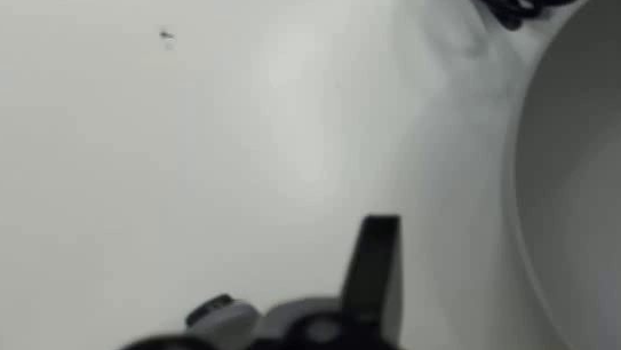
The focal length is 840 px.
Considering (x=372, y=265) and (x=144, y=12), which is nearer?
(x=372, y=265)

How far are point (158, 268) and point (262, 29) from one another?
0.10 meters

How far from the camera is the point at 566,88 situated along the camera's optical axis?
11.85 inches

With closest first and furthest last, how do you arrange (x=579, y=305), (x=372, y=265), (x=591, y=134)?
(x=372, y=265) < (x=579, y=305) < (x=591, y=134)

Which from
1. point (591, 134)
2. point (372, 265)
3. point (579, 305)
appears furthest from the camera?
point (591, 134)

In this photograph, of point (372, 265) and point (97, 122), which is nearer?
point (372, 265)

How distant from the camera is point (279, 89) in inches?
12.93

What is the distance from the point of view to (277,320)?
28.1cm

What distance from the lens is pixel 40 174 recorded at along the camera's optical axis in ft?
1.05

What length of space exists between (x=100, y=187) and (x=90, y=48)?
5.3cm

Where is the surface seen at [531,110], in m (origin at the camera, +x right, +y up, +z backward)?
(0.075, 0.022, -0.277)

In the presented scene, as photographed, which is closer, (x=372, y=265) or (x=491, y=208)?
(x=372, y=265)

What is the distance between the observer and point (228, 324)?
10.69 inches

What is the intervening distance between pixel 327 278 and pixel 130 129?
90 millimetres

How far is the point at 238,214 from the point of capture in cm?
31.7

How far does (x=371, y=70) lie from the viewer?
1.086 feet

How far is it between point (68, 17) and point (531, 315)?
0.674ft

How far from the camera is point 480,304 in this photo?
310mm

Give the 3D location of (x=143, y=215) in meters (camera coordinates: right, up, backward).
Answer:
(-0.058, -0.014, -0.317)

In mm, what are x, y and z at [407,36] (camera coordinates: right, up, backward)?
(39, 56, -335)

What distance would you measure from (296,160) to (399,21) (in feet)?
0.23

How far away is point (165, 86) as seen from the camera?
32.8cm

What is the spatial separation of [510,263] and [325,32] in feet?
0.38
